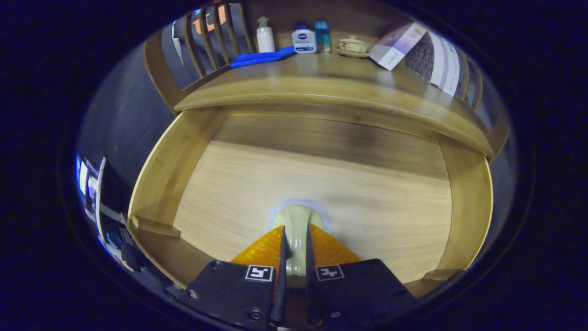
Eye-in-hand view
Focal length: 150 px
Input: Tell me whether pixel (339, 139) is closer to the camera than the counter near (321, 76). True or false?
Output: False.
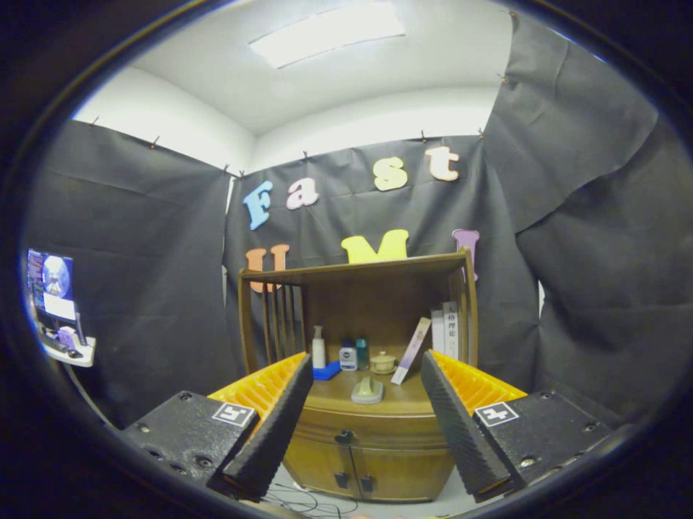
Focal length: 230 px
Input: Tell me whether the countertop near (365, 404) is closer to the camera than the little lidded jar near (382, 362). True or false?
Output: True.
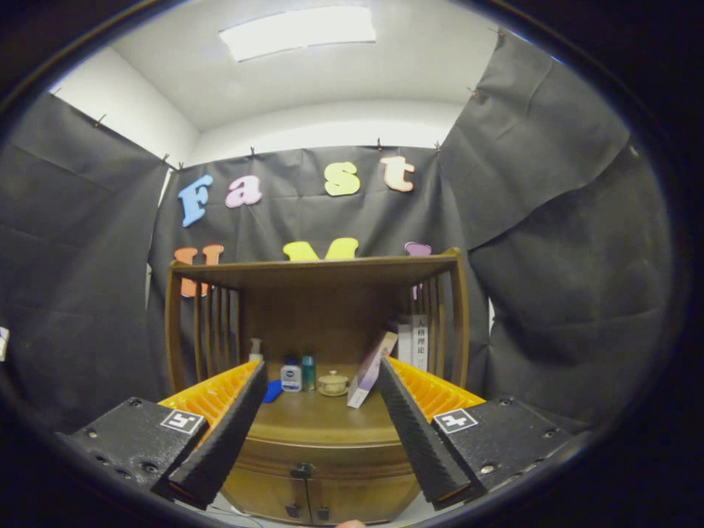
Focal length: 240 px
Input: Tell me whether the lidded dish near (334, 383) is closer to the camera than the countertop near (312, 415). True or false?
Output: False.
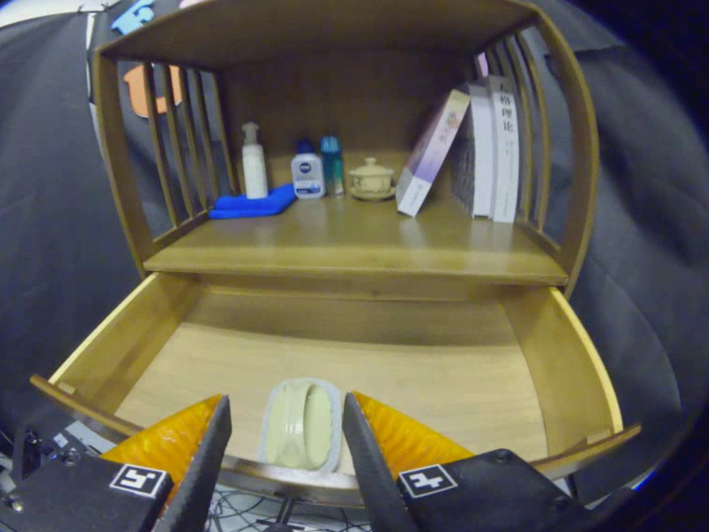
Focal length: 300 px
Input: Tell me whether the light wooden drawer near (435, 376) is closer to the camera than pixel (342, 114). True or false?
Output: True.
